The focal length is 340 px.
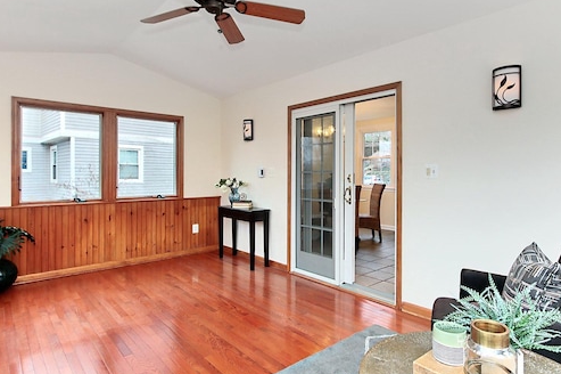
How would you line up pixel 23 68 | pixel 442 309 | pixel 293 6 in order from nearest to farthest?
pixel 442 309, pixel 293 6, pixel 23 68

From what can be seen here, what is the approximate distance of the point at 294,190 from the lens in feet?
14.2

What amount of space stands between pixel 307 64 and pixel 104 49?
2.53 metres

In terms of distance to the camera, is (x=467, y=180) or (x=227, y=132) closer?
(x=467, y=180)

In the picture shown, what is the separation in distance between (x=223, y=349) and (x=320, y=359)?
2.29ft

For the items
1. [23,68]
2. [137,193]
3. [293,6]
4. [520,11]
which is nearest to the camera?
[520,11]

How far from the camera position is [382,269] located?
4.32 meters

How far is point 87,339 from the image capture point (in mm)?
2720

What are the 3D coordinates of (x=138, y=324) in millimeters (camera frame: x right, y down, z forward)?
(-1177, 1139, 2966)

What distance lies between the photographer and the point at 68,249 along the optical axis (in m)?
4.37

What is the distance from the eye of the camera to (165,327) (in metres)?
2.89

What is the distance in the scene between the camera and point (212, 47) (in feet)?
12.5

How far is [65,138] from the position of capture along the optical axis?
4346 millimetres

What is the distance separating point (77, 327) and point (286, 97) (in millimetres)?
3189

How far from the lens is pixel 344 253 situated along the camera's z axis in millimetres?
3858

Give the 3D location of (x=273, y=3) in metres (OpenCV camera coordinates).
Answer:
(-0.05, -1.52, 2.80)

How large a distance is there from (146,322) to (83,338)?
17.7 inches

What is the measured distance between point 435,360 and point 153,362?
1.94 m

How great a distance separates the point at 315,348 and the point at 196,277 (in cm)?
208

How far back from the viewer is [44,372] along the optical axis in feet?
7.53

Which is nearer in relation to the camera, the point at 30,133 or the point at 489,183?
the point at 489,183

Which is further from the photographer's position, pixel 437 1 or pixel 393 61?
pixel 393 61

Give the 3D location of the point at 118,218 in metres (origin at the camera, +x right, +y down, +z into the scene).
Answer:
(-2.14, 0.41, 4.70)
